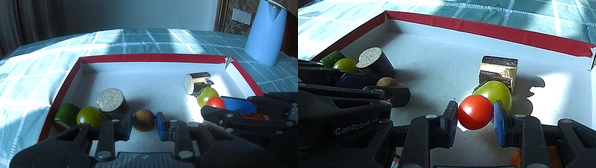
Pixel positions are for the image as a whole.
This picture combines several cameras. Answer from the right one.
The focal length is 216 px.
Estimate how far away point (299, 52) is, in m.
0.278
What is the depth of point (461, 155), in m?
0.156
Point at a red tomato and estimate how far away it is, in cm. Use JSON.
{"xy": [475, 112], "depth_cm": 13.2}
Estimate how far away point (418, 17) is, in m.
0.303
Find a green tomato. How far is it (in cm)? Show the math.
Position in the image: (496, 93)
Opposite edges: (481, 85), (511, 101)
Apparent size = √((511 − 481)² + (101 − 85)²) = 34 px
True size ≈ 3.0 cm
Distance = focal length × true size / apparent size = 216 × 3.0 / 34 = 19.1 cm
